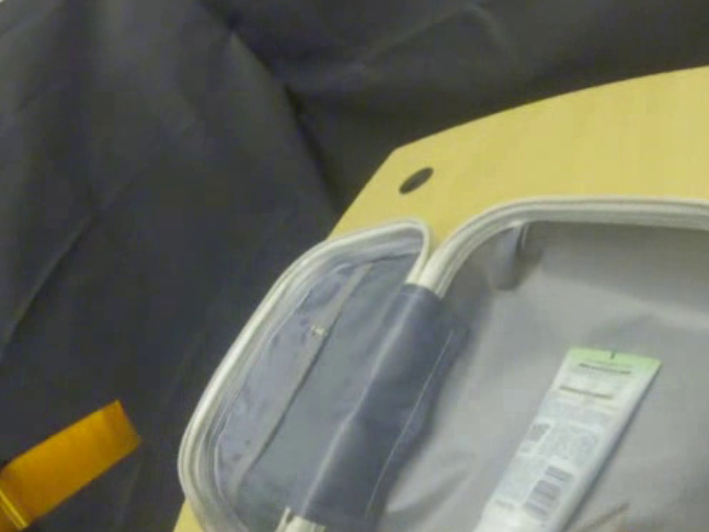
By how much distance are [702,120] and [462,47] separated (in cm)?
48.1

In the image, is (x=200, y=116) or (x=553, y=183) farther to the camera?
(x=200, y=116)

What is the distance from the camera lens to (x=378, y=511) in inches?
8.36

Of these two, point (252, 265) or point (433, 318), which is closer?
point (433, 318)

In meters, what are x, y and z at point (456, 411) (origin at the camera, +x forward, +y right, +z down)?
(0.246, 0.057, 0.096)

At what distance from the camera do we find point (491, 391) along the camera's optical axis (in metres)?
0.243

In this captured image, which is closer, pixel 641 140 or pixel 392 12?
pixel 641 140

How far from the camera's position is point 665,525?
124mm

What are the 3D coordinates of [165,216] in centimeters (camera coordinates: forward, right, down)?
(68.8, -31.4, -10.0)

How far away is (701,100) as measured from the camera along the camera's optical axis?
32.5 centimetres

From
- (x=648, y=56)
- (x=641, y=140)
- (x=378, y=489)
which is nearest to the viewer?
(x=378, y=489)

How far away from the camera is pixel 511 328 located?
0.258 m

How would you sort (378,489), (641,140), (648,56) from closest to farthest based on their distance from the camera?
(378,489) → (641,140) → (648,56)

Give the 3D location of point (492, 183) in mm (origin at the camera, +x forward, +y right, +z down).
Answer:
(447, 136, -99)

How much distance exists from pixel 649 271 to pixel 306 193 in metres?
0.522

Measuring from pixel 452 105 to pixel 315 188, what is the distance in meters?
0.328

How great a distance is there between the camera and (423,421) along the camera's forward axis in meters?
0.242

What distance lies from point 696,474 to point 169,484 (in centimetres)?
79.5

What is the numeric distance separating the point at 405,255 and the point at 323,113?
2.441ft

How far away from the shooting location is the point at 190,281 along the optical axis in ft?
2.490

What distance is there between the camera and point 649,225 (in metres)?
0.190

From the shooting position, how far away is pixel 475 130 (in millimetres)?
591

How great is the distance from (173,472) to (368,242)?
25.09 inches
